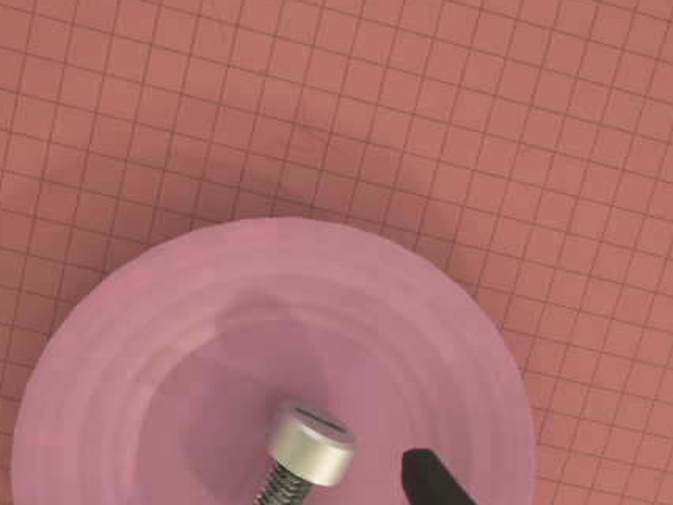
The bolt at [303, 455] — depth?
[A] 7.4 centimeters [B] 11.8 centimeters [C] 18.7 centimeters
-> C
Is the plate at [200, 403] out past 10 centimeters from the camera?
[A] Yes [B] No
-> A
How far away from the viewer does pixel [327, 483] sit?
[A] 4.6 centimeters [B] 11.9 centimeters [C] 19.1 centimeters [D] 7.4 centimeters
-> C
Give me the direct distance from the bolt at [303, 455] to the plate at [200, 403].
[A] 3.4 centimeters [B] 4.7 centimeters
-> B
